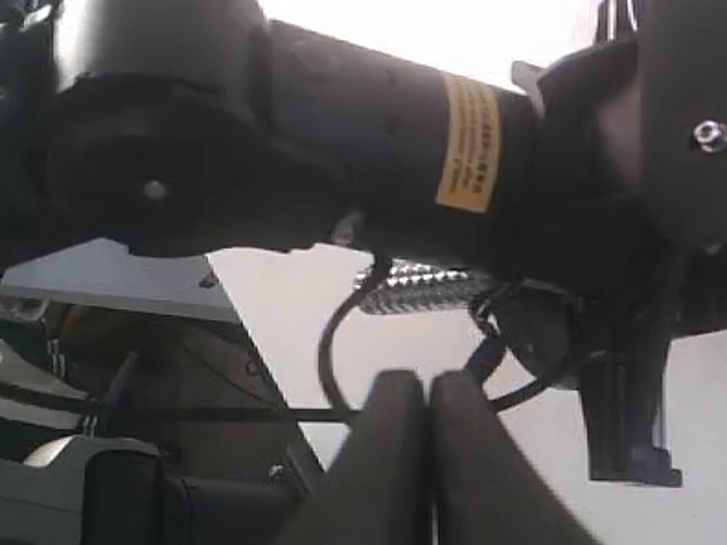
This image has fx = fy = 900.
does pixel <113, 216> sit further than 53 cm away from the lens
nope

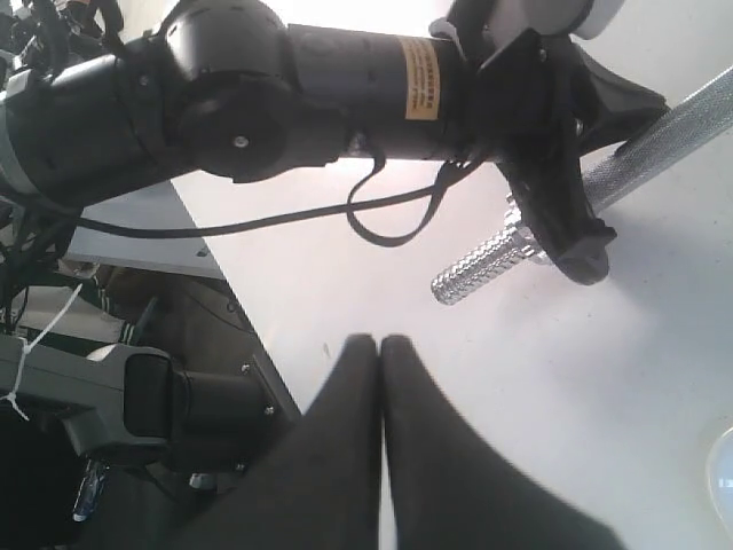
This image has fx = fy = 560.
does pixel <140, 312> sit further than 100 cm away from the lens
yep

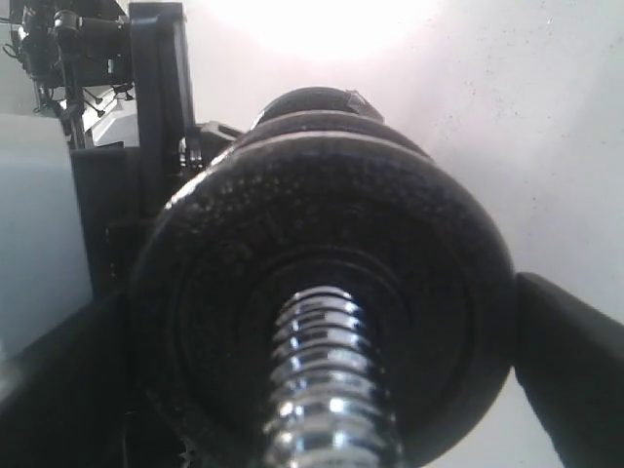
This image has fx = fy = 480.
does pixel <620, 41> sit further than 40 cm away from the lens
nope

